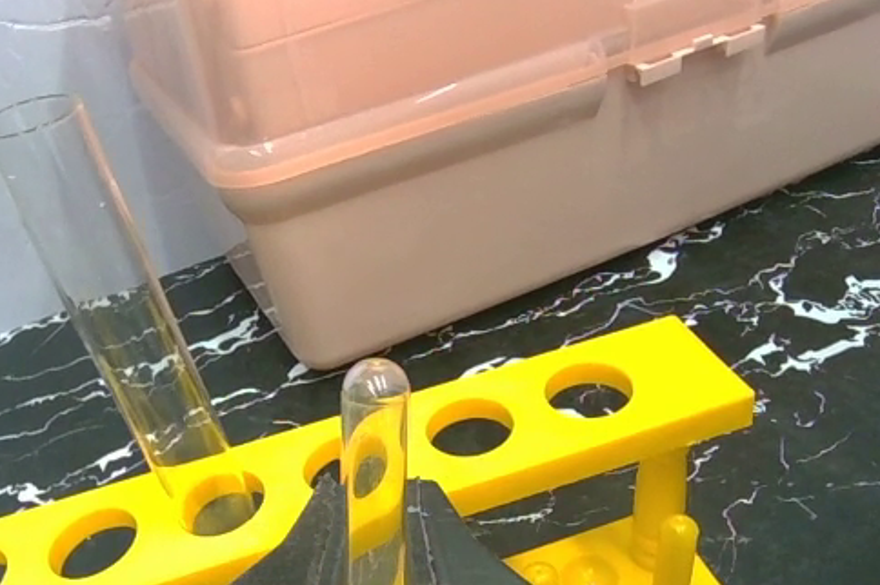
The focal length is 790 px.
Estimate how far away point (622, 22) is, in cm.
32.4
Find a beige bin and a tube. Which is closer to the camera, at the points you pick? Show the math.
Beige bin: pixel (460, 117), depth: about 31.0 cm
Tube: pixel (39, 138), depth: about 12.5 cm
Compare the depths: 12.5 < 31.0
Closer to the camera: tube
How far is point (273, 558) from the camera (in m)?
0.102
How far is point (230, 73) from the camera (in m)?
0.286
